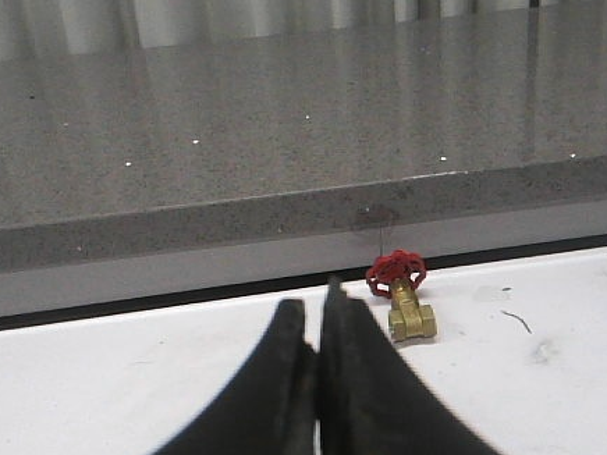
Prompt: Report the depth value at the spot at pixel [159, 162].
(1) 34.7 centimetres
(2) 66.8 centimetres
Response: (2)

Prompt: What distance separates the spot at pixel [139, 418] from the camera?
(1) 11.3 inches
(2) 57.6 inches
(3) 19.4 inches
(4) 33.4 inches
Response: (3)

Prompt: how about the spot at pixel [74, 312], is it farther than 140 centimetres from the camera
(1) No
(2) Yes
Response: (1)

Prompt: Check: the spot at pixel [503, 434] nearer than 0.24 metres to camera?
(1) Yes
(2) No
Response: (2)

